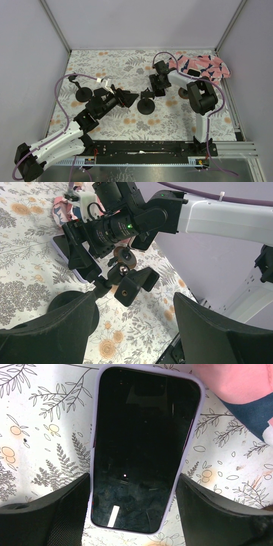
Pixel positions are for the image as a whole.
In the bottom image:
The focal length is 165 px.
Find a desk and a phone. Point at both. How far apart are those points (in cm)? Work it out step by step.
Desk: at (29, 421), depth ~ 13.4 cm
Phone: at (145, 447), depth ~ 12.8 cm
Offset across the image ~ 9.8 cm
Depth offset = 13.4 - 12.8 = 0.6 cm
Straight-line distance = sqrt(offset across the image**2 + depth offset**2) = sqrt(9.8**2 + 0.6**2) = 9.8 cm
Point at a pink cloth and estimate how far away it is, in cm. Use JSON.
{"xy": [253, 390], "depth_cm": 8.5}
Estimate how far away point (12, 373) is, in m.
0.12
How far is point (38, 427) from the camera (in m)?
0.14
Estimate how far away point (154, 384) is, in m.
0.11
